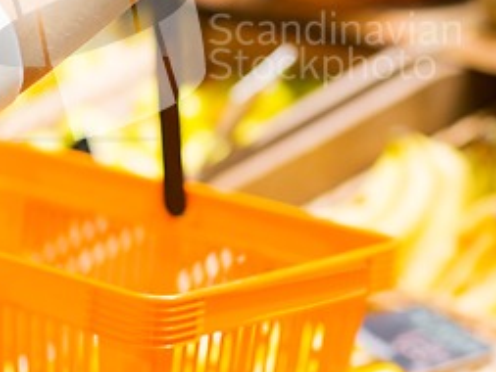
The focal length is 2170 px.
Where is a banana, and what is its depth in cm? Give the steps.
Pixel: (438, 220)
Endpoints: (418, 292), (457, 151)
Size in the image = sqrt((457 - 418)^2 + (292 - 151)^2) = 146 px
True size ≈ 16.9 cm
Distance = focal length * true size / size in the image = 2170 * 16.9 / 146 = 251.2 cm
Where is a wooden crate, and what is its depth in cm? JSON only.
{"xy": [355, 124], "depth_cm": 255.5}
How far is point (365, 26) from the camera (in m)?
2.736
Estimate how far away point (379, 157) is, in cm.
262.5
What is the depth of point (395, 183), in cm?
254.7
